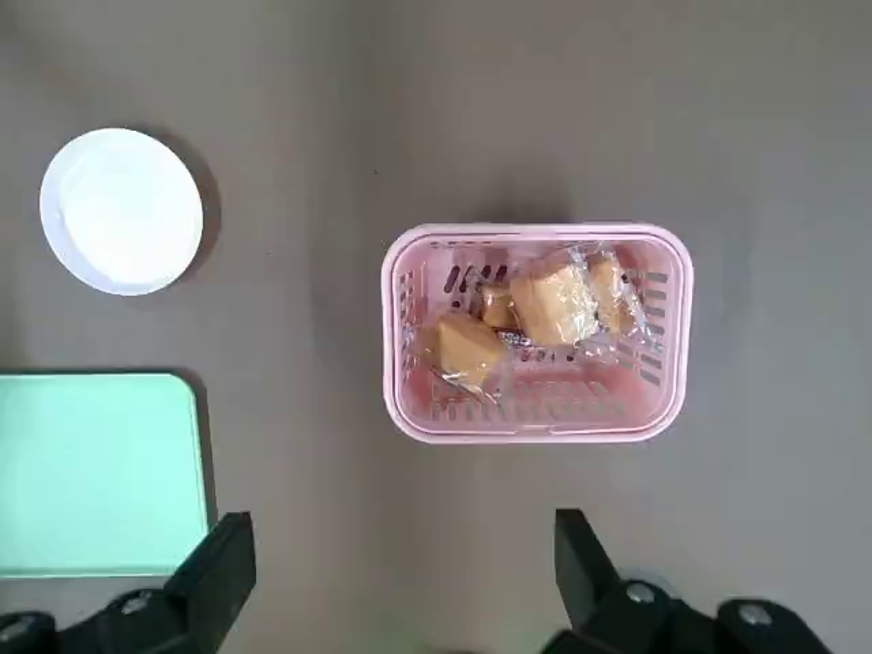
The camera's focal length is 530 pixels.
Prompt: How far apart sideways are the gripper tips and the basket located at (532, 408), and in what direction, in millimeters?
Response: Right 106 millimeters.

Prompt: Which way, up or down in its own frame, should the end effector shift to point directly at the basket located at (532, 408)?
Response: Down.

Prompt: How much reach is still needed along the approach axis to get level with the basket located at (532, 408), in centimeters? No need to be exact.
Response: 39 centimeters.

